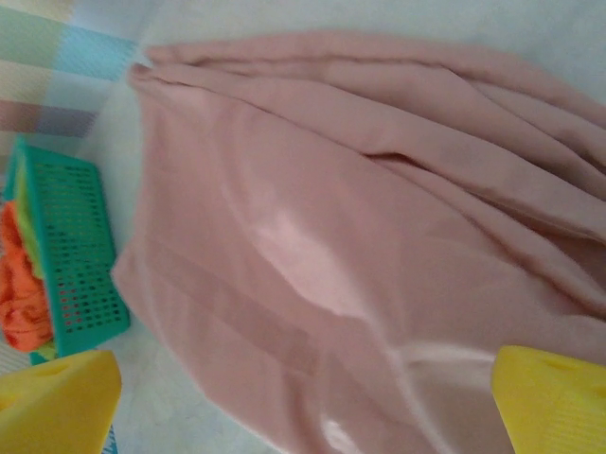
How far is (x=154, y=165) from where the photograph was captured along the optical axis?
43.9cm

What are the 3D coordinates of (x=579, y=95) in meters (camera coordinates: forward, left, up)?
(0.160, -0.122, 0.058)

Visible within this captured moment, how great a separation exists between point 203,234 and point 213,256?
2.9cm

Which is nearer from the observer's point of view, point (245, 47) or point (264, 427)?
point (264, 427)

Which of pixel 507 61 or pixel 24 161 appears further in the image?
pixel 24 161

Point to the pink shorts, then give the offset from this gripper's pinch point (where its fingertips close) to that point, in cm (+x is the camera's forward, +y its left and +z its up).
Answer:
[360, 246], offset (10.0, -3.0, 2.6)

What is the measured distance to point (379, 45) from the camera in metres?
0.226

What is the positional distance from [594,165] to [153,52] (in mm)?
440

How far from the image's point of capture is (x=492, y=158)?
0.165m

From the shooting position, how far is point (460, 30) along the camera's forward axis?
0.192m

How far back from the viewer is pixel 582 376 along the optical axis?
2.83 inches

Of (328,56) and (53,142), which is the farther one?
(53,142)

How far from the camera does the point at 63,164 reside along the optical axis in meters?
0.565

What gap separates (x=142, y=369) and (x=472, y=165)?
55.9cm

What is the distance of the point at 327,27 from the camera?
253mm

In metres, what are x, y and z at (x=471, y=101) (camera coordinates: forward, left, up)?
(0.184, -0.086, 0.063)

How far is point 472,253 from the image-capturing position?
159 mm

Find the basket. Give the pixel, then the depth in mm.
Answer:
[76,246], 539 mm

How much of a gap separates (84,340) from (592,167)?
57.6 centimetres
